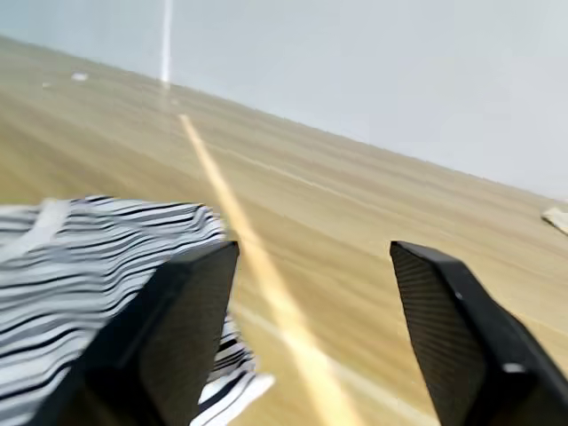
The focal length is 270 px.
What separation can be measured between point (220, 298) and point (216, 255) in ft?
0.050

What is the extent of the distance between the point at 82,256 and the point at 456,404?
259mm

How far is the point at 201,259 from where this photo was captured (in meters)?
0.072

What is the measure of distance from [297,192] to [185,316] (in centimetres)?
35.2

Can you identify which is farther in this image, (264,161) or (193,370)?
(264,161)

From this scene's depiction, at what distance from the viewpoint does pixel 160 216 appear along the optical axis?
27.7cm

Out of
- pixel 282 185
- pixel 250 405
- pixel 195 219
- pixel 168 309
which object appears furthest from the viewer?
pixel 282 185

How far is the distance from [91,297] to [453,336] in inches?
8.75

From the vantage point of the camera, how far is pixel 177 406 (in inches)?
2.44

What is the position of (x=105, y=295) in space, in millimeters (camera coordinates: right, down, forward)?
(-132, 49, 194)

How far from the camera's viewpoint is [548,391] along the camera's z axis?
0.145 ft

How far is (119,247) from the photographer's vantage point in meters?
0.233

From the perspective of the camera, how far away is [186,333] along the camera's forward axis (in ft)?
0.212

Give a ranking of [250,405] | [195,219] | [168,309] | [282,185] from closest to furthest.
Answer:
[168,309], [250,405], [195,219], [282,185]

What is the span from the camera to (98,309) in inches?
7.31

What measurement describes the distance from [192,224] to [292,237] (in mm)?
109

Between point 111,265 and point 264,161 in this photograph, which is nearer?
point 111,265

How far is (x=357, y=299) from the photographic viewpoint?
0.811 feet

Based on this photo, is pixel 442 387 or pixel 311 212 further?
pixel 311 212

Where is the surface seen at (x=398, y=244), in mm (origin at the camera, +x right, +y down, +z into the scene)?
(38, 6, 95)

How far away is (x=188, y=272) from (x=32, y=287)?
0.202 meters

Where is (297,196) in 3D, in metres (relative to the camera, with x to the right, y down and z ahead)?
(0.013, -0.047, 0.395)

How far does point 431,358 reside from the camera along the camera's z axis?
7.2cm
